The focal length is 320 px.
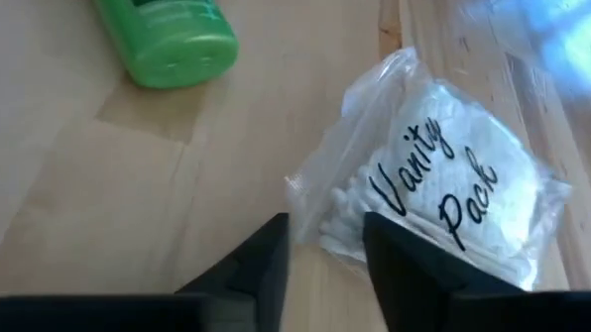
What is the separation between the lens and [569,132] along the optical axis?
20.3 centimetres

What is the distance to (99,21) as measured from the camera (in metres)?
0.117

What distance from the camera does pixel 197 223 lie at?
100mm

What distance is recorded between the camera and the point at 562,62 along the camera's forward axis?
243 millimetres

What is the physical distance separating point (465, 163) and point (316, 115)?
0.059 metres

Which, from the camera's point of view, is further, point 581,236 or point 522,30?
point 522,30

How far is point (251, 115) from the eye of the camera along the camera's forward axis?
12.3 centimetres

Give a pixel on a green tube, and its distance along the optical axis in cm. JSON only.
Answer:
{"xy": [166, 35], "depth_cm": 10.0}

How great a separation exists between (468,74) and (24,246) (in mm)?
214

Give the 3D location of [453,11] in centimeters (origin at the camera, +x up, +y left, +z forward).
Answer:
(10.4, -10.6, 21.4)

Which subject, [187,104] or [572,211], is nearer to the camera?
[187,104]

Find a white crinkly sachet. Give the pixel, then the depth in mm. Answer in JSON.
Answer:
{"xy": [443, 178], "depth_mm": 108}

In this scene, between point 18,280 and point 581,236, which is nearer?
point 18,280

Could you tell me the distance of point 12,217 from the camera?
84 mm

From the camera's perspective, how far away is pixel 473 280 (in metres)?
0.061

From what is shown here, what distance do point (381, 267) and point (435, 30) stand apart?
0.167 meters

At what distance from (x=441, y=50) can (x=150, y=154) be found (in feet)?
0.559

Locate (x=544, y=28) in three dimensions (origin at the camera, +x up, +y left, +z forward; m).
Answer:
(0.112, -0.202, 0.257)

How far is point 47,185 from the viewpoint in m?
0.090
